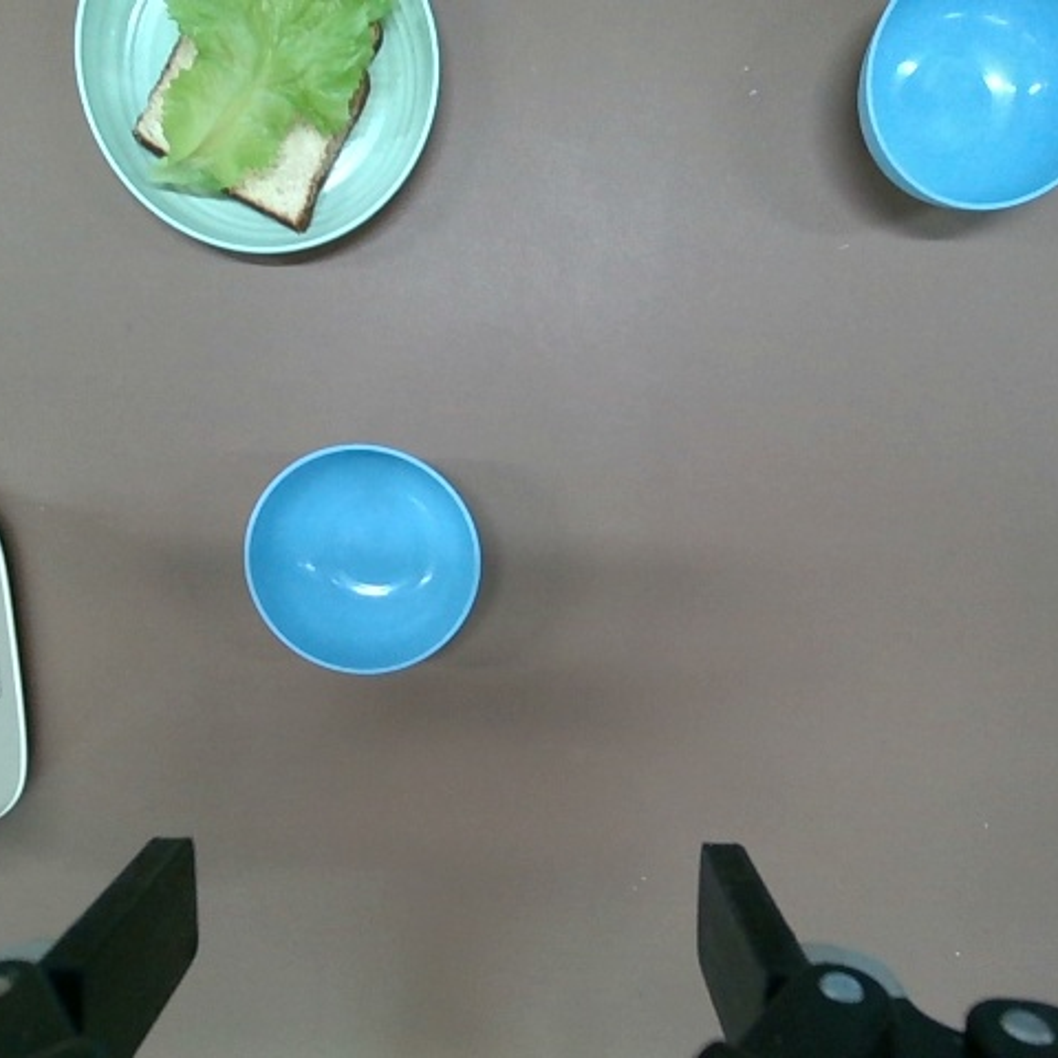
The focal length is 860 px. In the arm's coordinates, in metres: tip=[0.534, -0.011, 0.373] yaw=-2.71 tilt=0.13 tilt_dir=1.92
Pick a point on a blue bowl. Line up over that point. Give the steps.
Blue bowl: pixel (362, 560)
Spot straight below the gripper: (494, 507)
Offset right in the image ≈ -0.083 m
Offset up in the image ≈ -0.030 m
Image right, in the arm's axes = (cos(yaw), sin(yaw)) = (cos(-2.71), sin(-2.71)) = (-0.908, -0.418)
Image up, in the arm's axes = (-sin(yaw), cos(yaw)) = (0.418, -0.908)
Move = offset right × image right + offset up × image up = -0.083 × (-0.908, -0.418) + (-0.030) × (0.418, -0.908) = (0.063, 0.062) m
Goal = tip + move = (0.534, -0.011) + (0.063, 0.062) = (0.597, 0.051) m
Length of the move = √(0.063² + 0.062²) = 0.088 m
Lined up before moving (within 0.02 m)? 0.088 ≥ 0.02, so no
